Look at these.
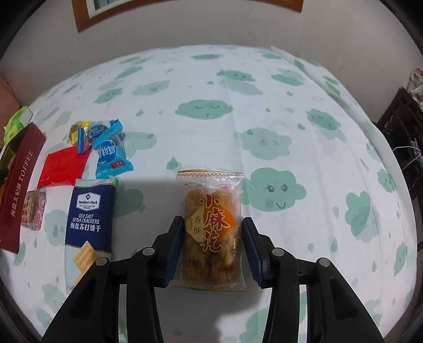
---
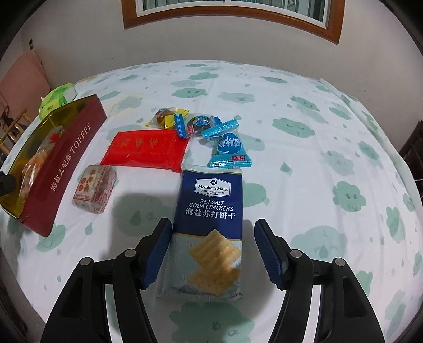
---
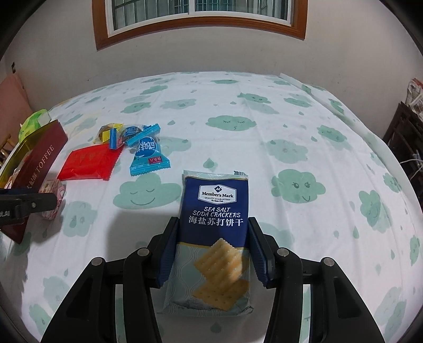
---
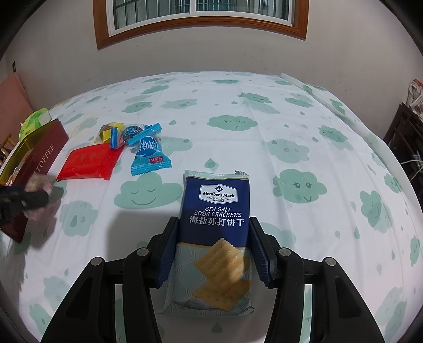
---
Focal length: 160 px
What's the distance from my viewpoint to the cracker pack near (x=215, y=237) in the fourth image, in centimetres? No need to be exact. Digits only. 10
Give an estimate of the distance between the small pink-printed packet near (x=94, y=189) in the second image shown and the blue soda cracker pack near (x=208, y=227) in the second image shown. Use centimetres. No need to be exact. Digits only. 11
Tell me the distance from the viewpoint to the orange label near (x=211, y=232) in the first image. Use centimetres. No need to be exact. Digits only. 10
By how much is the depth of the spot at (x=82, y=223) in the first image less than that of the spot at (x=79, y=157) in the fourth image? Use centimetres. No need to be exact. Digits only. 6
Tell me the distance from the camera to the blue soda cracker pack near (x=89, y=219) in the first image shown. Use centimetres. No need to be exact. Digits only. 11
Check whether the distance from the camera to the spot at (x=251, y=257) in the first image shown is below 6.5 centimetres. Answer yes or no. No
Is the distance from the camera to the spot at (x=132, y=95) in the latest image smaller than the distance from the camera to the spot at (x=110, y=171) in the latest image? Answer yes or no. No
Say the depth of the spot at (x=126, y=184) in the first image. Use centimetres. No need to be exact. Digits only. 14
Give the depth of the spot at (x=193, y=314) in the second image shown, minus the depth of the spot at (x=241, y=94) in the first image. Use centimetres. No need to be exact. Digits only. -12
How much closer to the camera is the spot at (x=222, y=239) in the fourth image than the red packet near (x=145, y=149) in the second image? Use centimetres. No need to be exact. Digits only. 7
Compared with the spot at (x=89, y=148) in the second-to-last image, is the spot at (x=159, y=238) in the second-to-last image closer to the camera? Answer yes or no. Yes
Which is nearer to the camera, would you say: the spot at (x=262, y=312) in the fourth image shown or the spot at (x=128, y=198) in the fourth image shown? spot at (x=262, y=312) in the fourth image shown
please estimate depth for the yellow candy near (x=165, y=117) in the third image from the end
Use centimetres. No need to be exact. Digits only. 19
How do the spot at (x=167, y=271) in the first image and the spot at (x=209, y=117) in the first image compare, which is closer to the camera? spot at (x=167, y=271) in the first image
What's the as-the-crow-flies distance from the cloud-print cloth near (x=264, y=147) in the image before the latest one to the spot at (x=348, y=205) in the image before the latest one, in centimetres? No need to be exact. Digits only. 12
